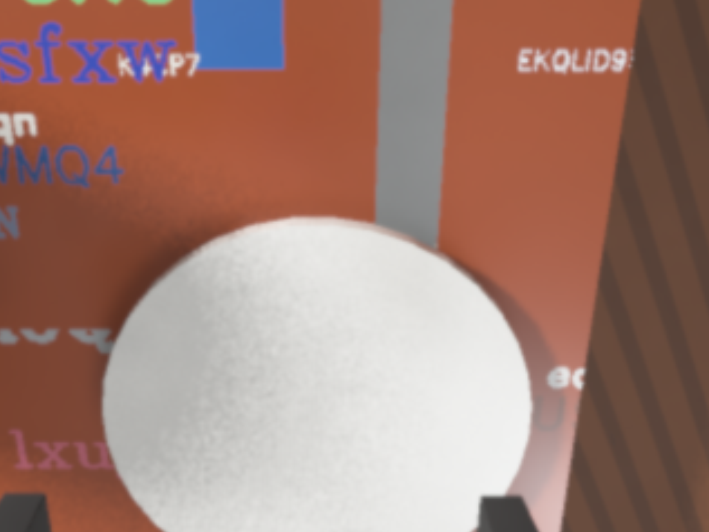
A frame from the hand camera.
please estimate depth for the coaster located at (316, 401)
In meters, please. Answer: 0.169
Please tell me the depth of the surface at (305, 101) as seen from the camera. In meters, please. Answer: 0.148
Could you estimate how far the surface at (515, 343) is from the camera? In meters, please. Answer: 0.165
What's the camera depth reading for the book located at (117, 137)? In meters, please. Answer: 0.150
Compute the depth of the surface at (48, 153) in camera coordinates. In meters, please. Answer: 0.150
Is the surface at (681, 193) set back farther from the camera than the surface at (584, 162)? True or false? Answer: True.
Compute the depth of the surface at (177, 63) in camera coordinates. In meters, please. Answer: 0.145
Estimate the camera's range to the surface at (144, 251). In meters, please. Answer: 0.159
